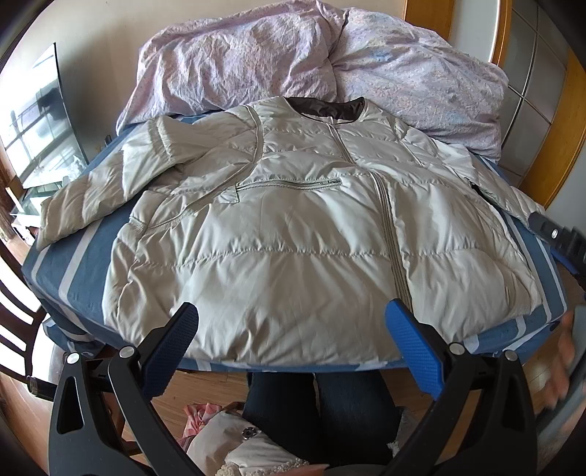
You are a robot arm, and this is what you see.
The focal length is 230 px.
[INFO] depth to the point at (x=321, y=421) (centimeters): 30.7
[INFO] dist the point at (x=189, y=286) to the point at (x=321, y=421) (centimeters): 34.9
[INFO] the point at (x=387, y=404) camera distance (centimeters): 27.7
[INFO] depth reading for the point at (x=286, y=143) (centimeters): 34.1
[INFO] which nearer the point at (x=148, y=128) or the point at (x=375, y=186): point at (x=375, y=186)
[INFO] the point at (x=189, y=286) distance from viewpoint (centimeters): 17.3
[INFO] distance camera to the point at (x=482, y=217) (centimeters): 24.9
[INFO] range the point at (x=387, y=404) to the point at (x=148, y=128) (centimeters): 64.1
